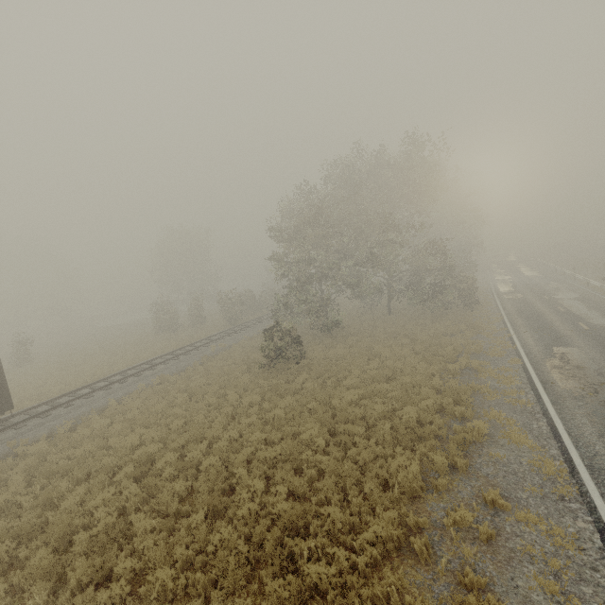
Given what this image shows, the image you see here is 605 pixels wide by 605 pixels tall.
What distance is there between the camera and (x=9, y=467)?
1172 cm

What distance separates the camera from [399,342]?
20688 mm

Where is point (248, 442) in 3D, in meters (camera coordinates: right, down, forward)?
(-2.00, 5.18, 11.16)

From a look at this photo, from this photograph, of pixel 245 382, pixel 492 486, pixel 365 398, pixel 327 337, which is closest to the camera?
pixel 492 486

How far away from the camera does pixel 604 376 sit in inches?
472

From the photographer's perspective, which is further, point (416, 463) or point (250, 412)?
point (250, 412)

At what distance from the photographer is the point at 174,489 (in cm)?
927

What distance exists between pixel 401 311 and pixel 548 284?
1825cm

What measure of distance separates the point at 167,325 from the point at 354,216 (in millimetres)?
25758

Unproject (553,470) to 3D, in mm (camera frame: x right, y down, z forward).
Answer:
(6683, 4468, 8055)

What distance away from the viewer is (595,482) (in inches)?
289

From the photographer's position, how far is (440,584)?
19.0 feet

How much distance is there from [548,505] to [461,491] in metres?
1.81

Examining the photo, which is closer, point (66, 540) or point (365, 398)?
point (66, 540)

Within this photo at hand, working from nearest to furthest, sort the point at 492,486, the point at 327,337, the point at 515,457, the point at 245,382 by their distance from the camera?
the point at 492,486, the point at 515,457, the point at 245,382, the point at 327,337

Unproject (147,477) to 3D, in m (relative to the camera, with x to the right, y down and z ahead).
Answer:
(-4.73, 5.37, 9.26)

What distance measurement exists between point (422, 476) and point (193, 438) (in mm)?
8408

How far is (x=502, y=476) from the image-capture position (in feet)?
26.6

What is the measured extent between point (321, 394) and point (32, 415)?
47.4 feet

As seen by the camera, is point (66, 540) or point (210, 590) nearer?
point (210, 590)

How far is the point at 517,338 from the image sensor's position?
17828mm

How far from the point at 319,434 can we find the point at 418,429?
338 cm

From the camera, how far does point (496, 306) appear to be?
26.8 meters
